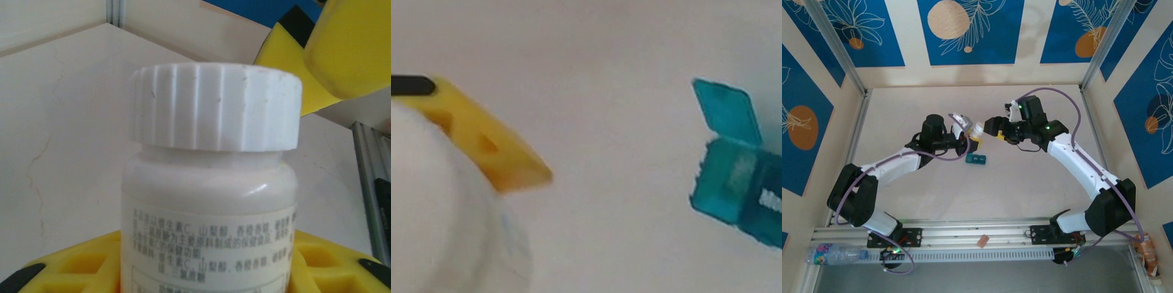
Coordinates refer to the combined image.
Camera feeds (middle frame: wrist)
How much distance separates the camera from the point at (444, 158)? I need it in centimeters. 9.3
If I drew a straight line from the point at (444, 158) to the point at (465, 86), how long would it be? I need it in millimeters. 386
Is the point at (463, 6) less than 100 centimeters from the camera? Yes
